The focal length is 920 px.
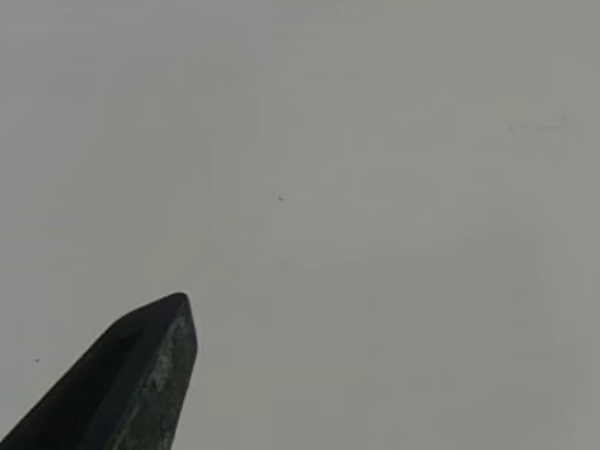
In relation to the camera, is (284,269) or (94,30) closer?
(284,269)

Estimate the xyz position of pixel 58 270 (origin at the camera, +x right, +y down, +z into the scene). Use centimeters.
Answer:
(-8.2, 1.7, 33.4)

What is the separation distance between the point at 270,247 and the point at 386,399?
0.081 m

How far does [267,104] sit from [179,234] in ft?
0.268

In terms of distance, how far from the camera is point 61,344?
30.7 cm

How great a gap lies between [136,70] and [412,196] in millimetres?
155

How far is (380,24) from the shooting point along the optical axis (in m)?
0.431

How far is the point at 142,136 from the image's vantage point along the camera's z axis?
38.9 centimetres

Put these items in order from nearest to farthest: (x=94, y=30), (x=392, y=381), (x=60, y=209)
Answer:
(x=392, y=381) → (x=60, y=209) → (x=94, y=30)

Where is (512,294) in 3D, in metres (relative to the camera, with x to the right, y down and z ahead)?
(0.070, 0.023, 0.292)

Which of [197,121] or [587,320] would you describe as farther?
[197,121]

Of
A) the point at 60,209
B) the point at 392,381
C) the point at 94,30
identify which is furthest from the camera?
the point at 94,30

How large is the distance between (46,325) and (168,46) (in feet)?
0.560

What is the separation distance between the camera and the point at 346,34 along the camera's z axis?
428 mm

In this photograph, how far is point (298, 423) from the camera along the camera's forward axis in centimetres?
26.6

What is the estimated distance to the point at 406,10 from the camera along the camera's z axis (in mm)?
439

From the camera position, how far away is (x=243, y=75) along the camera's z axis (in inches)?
16.26

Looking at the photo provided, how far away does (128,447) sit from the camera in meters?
0.120

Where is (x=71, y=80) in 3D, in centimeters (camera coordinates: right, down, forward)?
(-9.7, -6.1, 42.9)

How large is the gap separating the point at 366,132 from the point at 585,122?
0.087 m

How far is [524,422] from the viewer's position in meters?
0.253

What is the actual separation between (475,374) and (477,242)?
0.059 meters

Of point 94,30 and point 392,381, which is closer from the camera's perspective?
point 392,381
